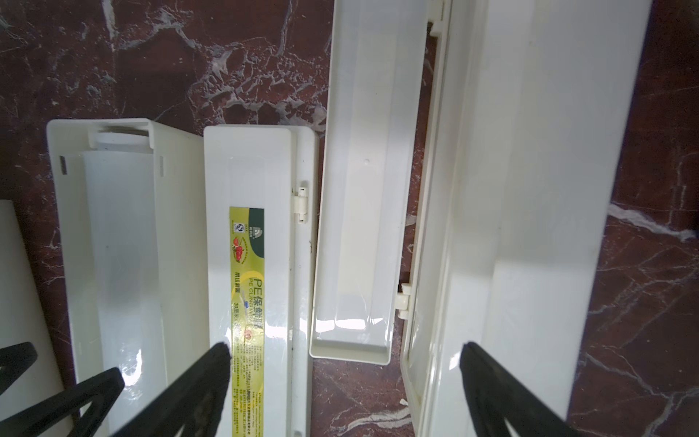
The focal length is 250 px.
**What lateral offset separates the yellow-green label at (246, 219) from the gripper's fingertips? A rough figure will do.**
8 cm left

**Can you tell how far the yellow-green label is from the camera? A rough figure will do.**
~21 cm

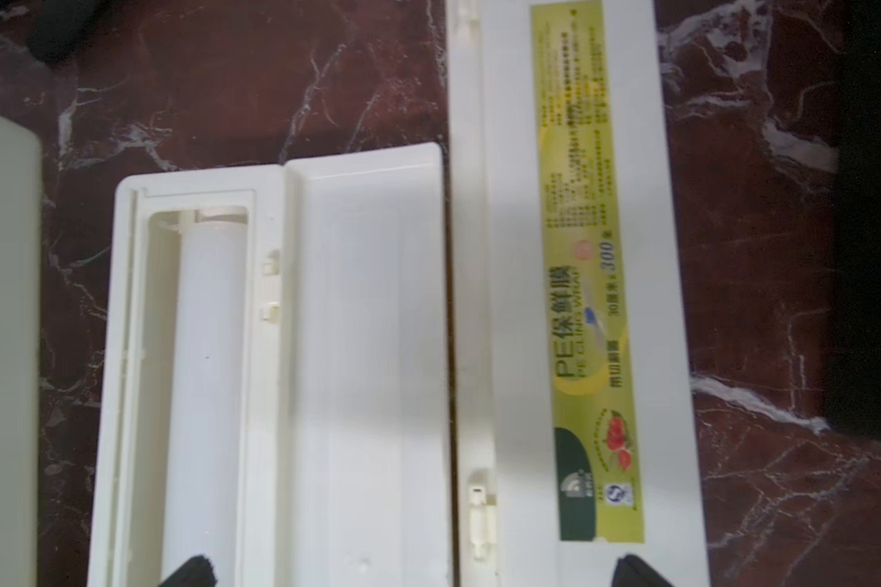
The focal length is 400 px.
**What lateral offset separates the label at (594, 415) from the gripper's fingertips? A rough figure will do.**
7 cm right

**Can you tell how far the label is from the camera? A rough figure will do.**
~16 cm

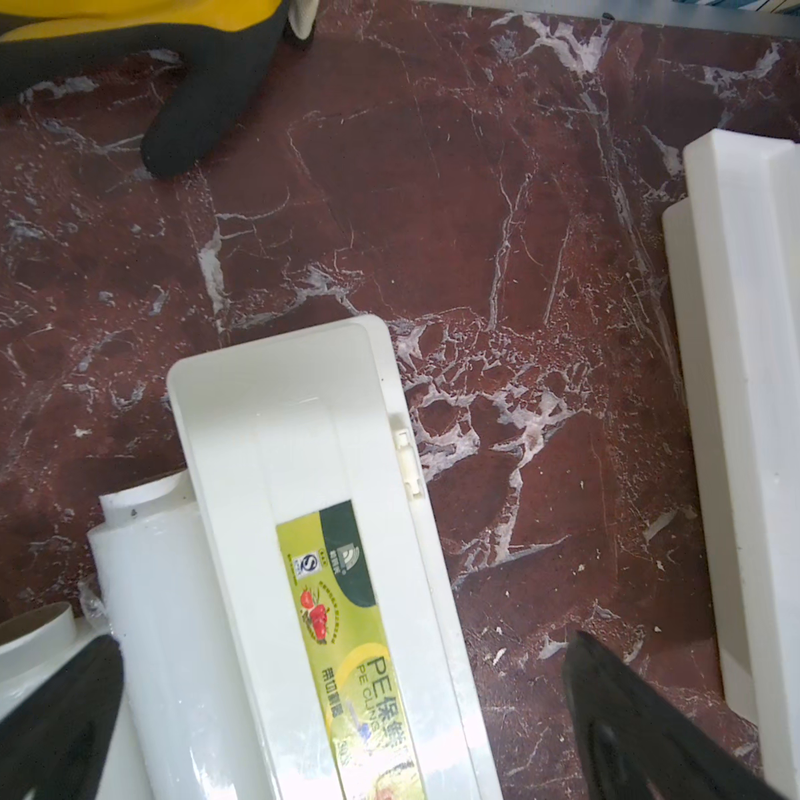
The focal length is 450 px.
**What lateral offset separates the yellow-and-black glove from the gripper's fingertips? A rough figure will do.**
15 cm left

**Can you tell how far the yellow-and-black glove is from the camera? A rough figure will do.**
~21 cm

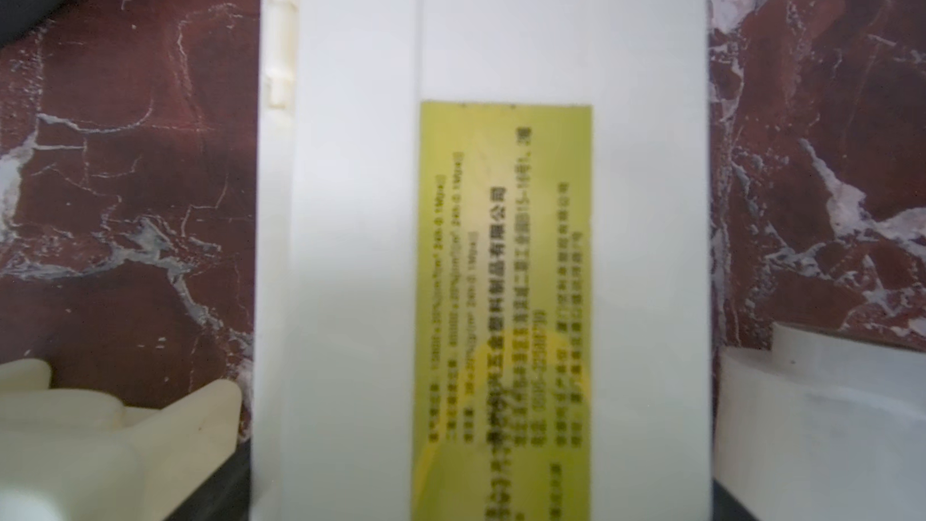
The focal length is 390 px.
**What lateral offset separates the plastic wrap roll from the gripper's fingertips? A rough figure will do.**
11 cm right

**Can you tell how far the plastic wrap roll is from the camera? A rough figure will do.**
~11 cm

